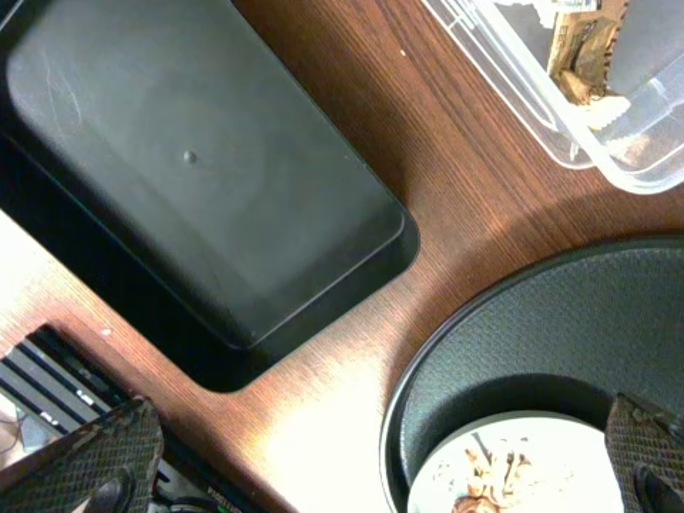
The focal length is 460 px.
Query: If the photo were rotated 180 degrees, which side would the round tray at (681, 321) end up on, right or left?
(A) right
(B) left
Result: (B)
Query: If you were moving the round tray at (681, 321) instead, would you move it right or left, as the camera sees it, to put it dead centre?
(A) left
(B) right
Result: (A)
